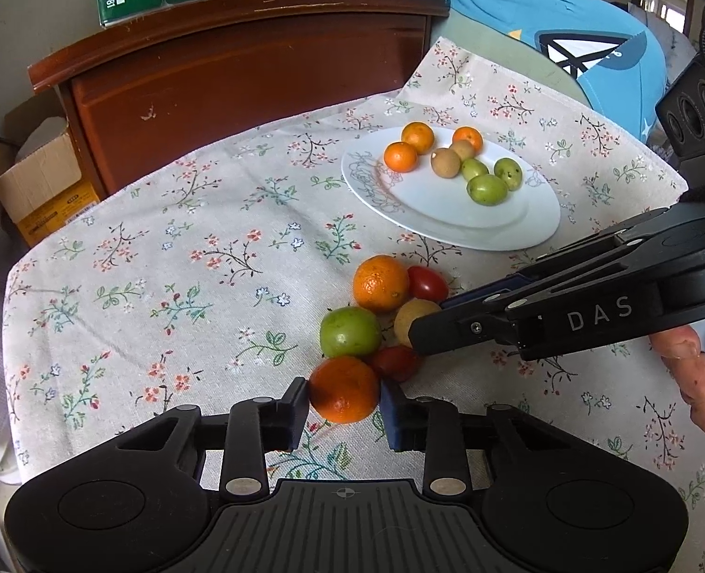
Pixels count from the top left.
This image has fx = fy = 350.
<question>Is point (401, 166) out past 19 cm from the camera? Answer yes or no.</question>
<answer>yes</answer>
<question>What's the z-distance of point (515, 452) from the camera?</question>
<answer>Looking through the camera, point (515, 452) is about 6.8 cm away.</answer>
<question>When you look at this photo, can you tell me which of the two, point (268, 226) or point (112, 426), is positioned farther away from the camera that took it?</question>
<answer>In terms of distance to the camera, between point (268, 226) and point (112, 426) the larger belongs to point (268, 226).</answer>
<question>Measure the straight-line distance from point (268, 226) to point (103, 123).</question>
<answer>A string stretched from point (268, 226) to point (103, 123) would measure 19.2 cm.</answer>
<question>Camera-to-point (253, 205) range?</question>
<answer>In camera coordinates, point (253, 205) has a depth of 26.9 cm.</answer>
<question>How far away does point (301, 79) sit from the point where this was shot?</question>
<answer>The z-distance from the camera to point (301, 79) is 33.8 cm.</answer>
